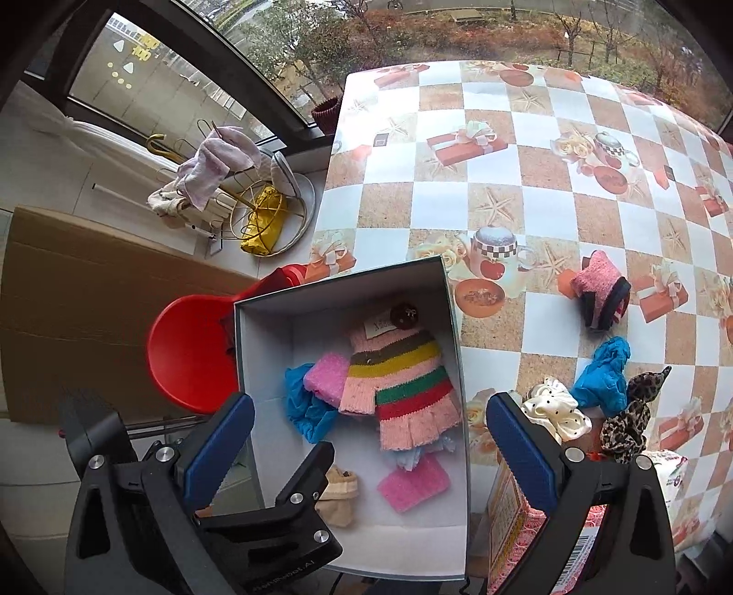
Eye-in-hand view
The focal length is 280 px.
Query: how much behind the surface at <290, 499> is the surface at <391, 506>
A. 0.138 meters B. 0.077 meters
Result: A. 0.138 meters
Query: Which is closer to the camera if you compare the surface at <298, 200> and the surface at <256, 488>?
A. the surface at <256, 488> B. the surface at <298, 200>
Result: A. the surface at <256, 488>
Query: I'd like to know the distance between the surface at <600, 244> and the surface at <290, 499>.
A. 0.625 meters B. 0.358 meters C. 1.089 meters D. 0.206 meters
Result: B. 0.358 meters
